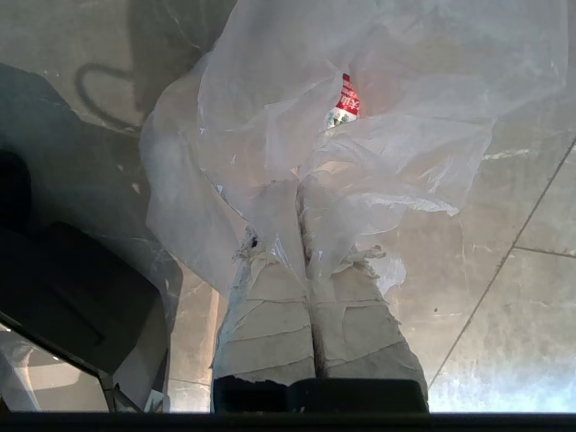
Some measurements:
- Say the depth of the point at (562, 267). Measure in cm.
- Around 56.4 cm.
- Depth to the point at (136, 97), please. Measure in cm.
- It's 45.1 cm away.
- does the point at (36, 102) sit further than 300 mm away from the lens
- Yes
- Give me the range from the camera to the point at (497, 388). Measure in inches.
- Somewhere near 27.9 in.
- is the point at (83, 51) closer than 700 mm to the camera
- Yes
